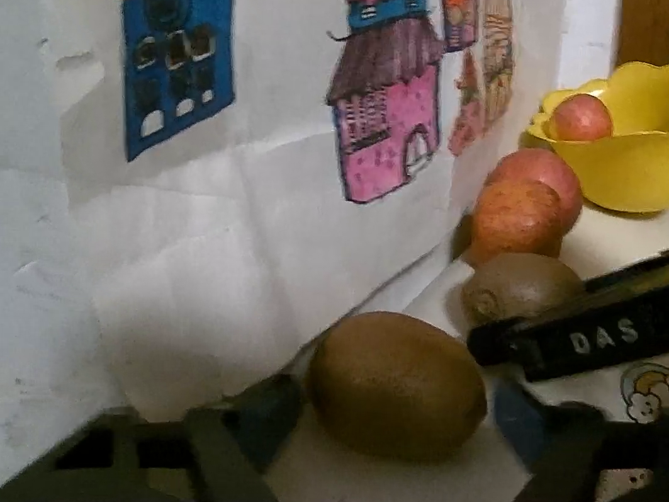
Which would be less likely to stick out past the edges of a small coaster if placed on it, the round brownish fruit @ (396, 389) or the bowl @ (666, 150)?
the round brownish fruit

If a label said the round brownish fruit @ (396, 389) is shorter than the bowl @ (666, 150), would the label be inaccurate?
no

